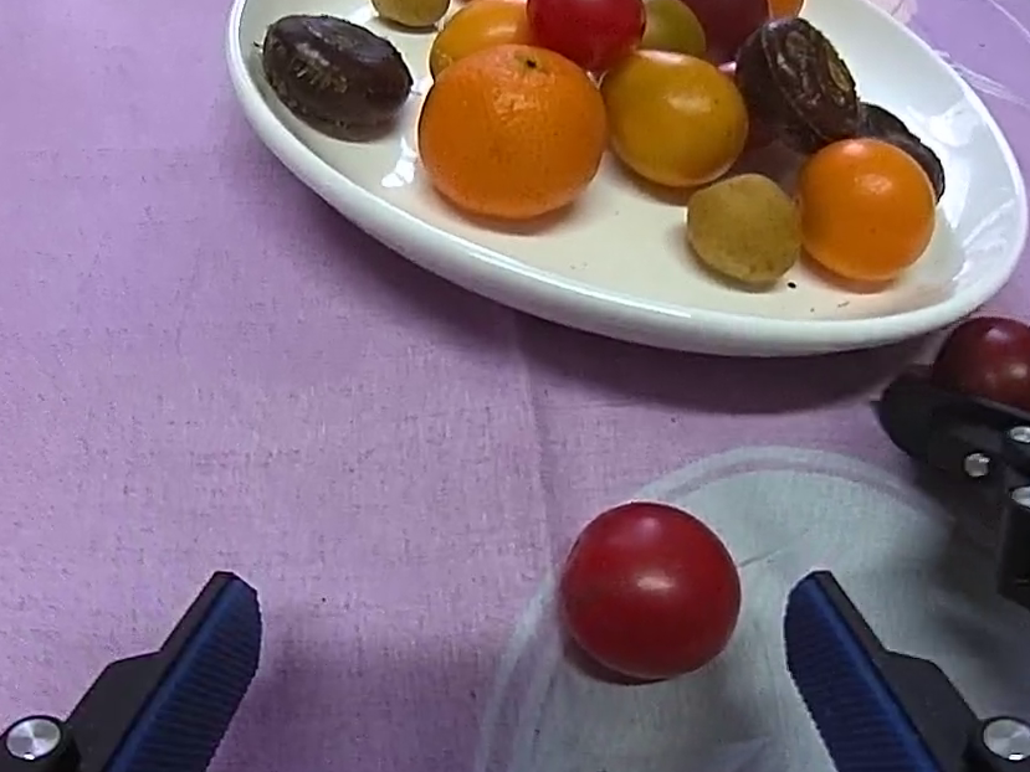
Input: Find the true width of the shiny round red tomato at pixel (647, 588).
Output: 3.2 cm
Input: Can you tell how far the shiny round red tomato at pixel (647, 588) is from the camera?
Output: 12.2 cm
